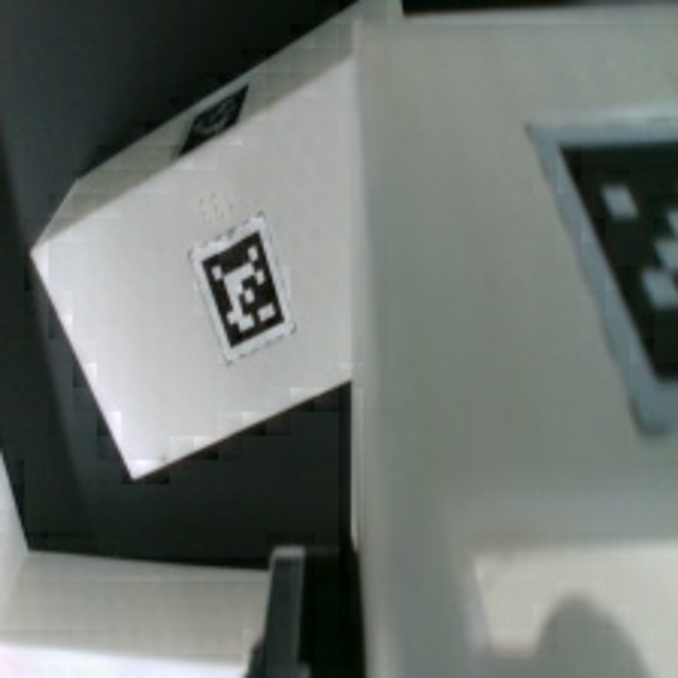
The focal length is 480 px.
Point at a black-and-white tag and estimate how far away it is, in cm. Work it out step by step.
Pixel: (237, 273)
Edge pixels: (208, 302), (279, 275)
Size in pixels = sqrt((279 - 208)^2 + (302 - 275)^2) = 76 px
Real size: about 2.4 cm
Distance from the camera = focal length * real size / size in pixels = 480 * 2.4 / 76 = 15.2 cm
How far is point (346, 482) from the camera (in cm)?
21.7
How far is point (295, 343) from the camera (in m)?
0.157
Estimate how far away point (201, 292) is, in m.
0.152
